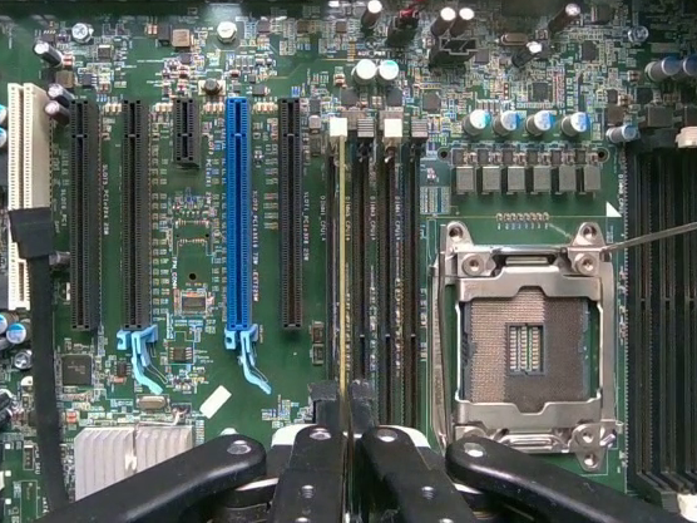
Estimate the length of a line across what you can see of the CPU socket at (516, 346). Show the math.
Actual span ≈ 7.7 cm
Edges: (431, 346), (614, 346)
Apparent span = 614 - 431 = 183 px
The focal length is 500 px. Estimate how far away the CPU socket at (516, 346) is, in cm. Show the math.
Depth = focal length × actual span / apparent span = 500 × 7.7 / 183 = 21.0 cm
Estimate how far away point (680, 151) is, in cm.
19.8
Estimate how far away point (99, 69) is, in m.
0.201
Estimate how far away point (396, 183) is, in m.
0.201
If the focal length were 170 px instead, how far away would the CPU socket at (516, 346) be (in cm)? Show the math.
Depth = focal length × actual span / apparent span = 170 × 7.7 / 183 = 7.2 cm
